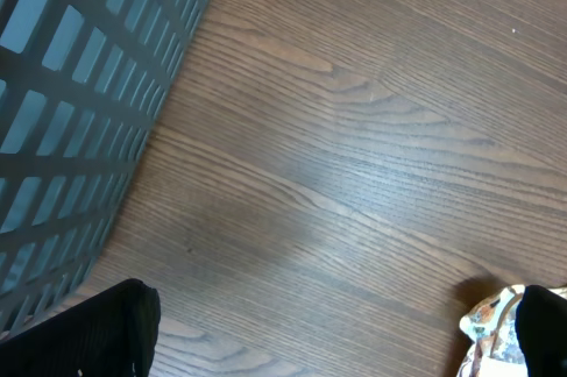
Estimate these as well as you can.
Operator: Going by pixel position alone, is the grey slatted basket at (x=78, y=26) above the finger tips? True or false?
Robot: true
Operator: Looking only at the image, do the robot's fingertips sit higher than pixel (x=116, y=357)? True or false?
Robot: true
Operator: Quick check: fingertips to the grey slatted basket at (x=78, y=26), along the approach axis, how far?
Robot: 0.100 m
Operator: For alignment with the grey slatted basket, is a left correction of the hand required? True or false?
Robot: true
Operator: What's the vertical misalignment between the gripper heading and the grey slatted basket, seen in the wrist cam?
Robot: up by 0.057 m
